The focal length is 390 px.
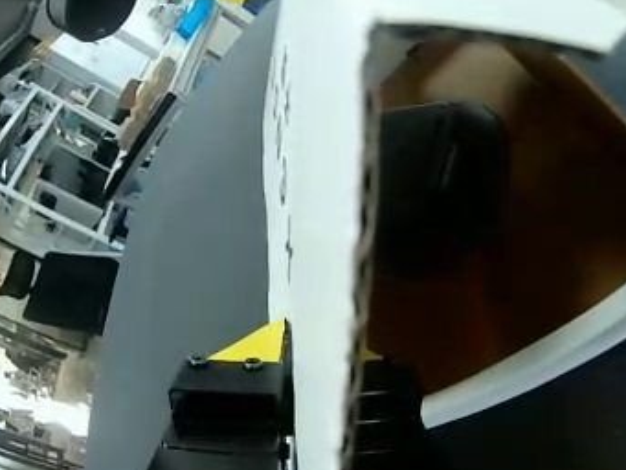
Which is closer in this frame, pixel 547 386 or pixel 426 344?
pixel 547 386

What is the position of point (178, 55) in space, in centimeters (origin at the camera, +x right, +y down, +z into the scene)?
(-61.1, -80.6, 154.9)

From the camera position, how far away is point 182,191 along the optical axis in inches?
19.97

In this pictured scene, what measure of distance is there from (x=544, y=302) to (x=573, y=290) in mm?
12

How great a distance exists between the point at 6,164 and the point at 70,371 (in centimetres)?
194.8

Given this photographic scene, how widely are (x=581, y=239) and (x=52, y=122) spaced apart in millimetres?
3671

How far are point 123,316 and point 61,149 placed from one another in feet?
9.750

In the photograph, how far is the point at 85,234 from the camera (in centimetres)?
262.9

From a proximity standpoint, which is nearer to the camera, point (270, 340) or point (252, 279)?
point (270, 340)

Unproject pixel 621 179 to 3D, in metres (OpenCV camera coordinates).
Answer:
(0.113, -0.016, 0.107)

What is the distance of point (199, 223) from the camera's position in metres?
0.404

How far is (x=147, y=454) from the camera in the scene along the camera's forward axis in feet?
0.978

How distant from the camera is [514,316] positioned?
0.418 feet

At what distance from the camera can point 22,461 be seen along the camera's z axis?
5.877 ft

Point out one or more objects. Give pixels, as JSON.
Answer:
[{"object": "end wall", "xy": [314, 287]}]

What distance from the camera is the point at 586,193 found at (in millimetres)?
119

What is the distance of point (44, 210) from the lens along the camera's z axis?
2358mm

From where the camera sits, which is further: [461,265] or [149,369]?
[149,369]
